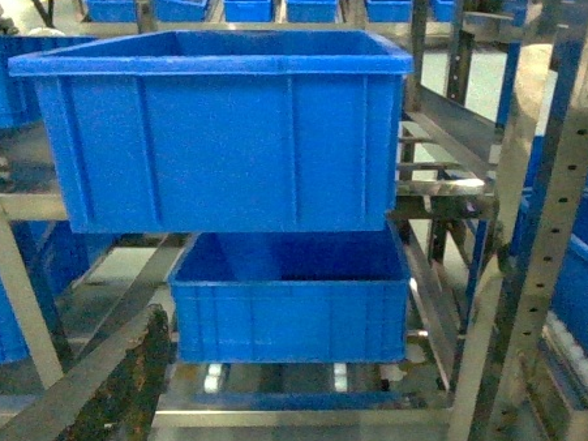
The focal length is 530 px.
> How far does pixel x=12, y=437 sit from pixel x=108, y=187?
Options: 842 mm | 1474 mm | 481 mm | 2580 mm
481 mm
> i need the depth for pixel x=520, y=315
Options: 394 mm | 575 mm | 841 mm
841 mm
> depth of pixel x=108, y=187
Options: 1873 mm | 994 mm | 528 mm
528 mm
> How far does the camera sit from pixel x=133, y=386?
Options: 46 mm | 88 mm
88 mm
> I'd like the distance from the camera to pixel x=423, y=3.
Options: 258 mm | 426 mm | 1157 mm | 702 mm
1157 mm
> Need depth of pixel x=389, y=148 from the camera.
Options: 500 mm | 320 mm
500 mm
